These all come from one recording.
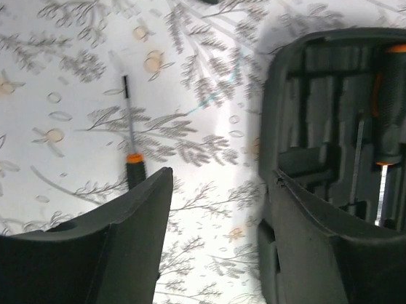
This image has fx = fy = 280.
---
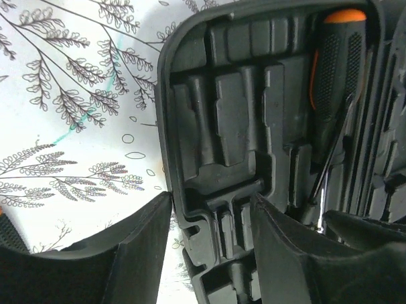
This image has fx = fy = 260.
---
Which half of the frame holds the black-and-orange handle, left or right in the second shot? right
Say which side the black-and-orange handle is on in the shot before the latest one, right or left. left
